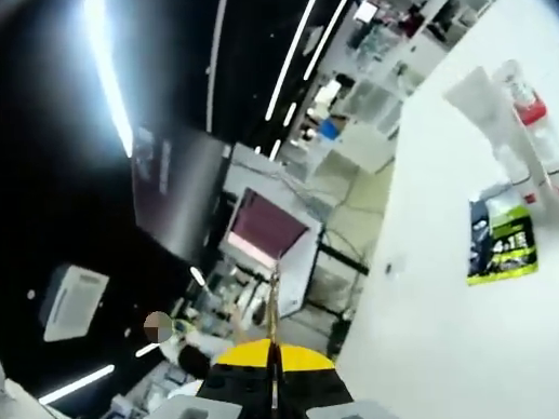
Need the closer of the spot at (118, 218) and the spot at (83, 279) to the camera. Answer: The spot at (83, 279).
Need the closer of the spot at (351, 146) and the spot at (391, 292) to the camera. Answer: The spot at (391, 292).
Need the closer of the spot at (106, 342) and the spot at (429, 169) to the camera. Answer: The spot at (429, 169).
